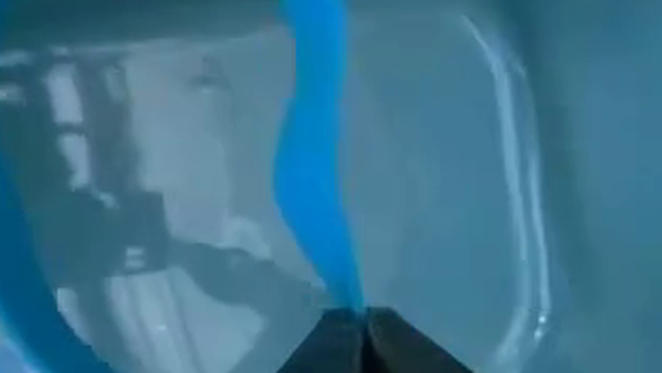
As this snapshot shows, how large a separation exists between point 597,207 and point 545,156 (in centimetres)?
2.8

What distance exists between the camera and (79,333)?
0.200 meters

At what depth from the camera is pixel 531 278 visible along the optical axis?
27.6cm

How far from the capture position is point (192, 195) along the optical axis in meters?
0.213

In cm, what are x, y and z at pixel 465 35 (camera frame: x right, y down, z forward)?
(4.8, -5.5, 25.7)

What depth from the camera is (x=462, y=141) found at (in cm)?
25.9

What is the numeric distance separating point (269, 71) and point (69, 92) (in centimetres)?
6.2

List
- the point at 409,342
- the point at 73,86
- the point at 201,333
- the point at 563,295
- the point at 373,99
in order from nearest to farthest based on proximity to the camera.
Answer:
the point at 409,342
the point at 73,86
the point at 201,333
the point at 373,99
the point at 563,295

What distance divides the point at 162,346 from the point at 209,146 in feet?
0.210

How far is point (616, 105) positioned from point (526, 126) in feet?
0.135

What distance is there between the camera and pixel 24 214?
0.191 meters

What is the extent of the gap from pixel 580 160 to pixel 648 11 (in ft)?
0.205

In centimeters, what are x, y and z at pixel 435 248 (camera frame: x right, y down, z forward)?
(3.8, 2.3, 25.6)

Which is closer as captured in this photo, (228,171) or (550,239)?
(228,171)

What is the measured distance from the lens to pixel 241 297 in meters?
0.222

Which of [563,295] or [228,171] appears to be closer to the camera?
[228,171]

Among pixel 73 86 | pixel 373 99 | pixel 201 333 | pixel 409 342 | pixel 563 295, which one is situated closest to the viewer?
pixel 409 342

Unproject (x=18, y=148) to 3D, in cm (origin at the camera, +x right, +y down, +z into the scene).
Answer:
(-8.8, -1.1, 18.9)

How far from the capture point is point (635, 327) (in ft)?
0.799

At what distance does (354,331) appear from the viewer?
9.5cm

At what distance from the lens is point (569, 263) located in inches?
10.55

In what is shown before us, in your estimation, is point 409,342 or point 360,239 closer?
point 409,342
